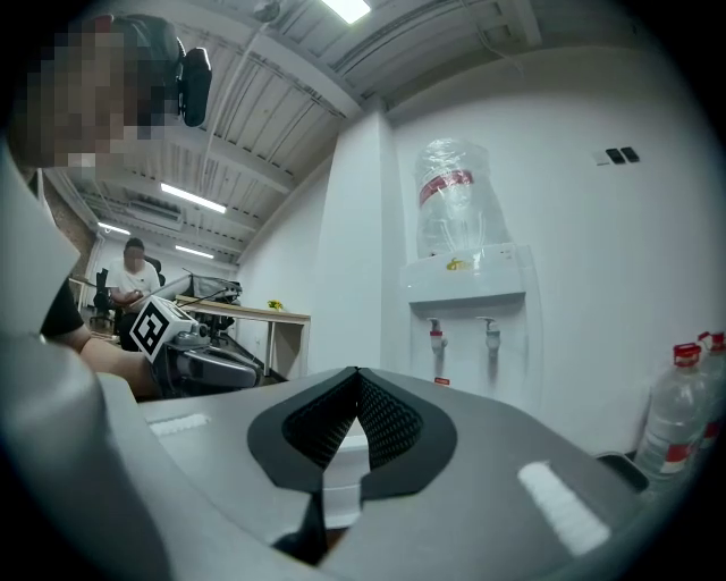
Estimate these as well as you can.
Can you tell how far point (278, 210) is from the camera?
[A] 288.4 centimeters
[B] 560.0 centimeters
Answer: [A] 288.4 centimeters
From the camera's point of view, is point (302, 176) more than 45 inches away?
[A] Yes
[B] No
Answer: [A] Yes
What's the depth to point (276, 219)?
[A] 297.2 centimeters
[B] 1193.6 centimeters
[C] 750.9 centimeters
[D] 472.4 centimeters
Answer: [A] 297.2 centimeters
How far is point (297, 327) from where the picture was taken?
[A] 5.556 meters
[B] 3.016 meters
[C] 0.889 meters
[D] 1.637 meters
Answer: [D] 1.637 meters
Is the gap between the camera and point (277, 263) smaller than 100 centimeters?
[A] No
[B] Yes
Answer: [A] No
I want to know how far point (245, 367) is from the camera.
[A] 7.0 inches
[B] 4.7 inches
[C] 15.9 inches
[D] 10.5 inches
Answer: [A] 7.0 inches
